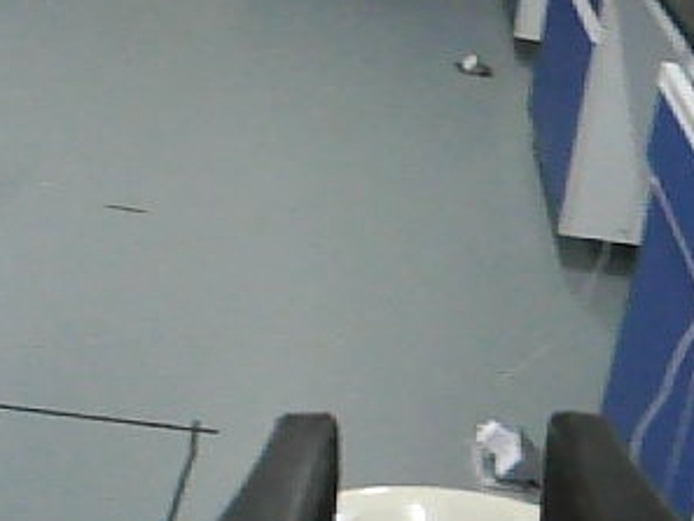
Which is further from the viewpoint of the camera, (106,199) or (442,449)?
(106,199)

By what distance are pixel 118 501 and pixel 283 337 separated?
0.530m

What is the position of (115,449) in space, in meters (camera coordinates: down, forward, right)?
(0.289, 1.823, -0.354)

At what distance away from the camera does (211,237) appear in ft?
8.131

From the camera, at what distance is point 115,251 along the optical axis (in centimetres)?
238.2

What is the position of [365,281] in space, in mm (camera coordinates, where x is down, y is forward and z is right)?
(43, 2370, 36)

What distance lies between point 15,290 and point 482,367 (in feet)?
2.870

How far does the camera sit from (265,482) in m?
0.108

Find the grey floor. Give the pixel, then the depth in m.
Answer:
(113, 206), 2.560 m

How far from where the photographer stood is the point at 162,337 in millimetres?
2122

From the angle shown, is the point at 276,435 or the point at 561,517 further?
the point at 276,435

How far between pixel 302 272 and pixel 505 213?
584 millimetres

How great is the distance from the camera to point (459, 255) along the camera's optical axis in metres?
2.504

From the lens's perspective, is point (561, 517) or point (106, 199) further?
point (106, 199)

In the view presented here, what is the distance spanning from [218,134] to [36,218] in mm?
632

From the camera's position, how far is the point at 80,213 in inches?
98.50

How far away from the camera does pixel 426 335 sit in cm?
221.3

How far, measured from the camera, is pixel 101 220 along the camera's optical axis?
2.500 meters
